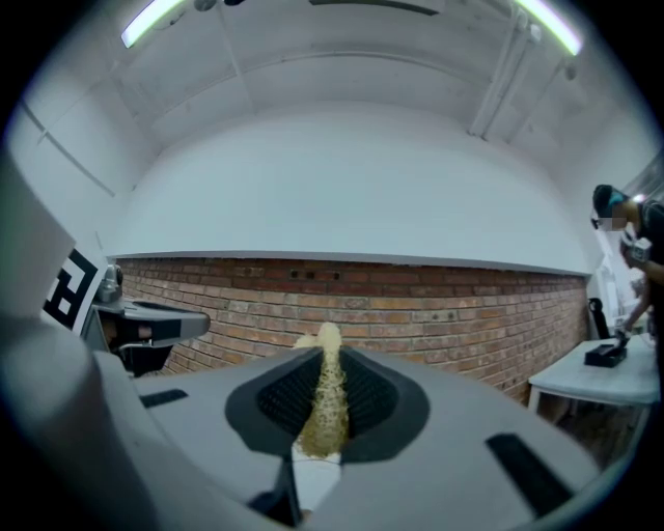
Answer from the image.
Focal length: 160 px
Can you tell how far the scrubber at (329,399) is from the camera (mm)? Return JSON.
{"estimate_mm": 92}
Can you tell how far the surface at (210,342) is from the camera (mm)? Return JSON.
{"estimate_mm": 600}
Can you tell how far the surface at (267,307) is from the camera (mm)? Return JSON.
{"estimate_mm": 654}
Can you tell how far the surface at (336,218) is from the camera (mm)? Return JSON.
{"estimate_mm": 625}
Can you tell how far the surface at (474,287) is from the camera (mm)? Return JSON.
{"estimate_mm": 636}
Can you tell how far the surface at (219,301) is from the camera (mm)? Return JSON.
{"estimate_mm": 668}
